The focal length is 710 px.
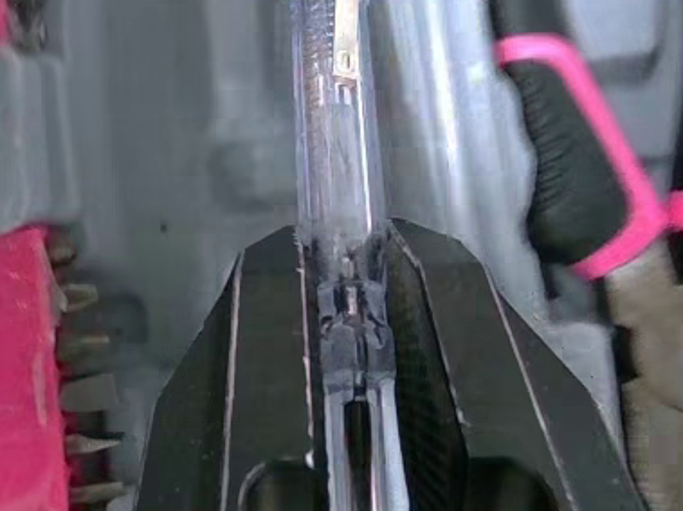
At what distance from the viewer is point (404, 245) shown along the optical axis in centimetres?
9.0

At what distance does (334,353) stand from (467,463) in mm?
34

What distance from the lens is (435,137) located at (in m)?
0.116

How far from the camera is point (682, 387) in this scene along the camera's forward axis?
0.123 metres

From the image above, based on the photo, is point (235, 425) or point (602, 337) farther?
point (602, 337)

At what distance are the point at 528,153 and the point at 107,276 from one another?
7.1cm

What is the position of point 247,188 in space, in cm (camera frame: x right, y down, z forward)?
(-1.6, -1.2, 11.9)

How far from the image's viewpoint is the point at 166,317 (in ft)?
0.376

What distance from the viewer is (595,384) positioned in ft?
0.395

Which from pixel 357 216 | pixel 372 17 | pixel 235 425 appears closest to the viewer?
pixel 235 425

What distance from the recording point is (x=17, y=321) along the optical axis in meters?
0.104

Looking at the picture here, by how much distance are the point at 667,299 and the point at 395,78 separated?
0.058 metres

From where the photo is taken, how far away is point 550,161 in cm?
11.9

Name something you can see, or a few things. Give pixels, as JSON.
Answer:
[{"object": "clear tester screwdriver", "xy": [332, 80]}]

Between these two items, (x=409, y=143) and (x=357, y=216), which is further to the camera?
(x=409, y=143)

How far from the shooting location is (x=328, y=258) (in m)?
0.094

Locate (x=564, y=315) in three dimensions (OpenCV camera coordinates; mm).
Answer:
(36, 10, 120)
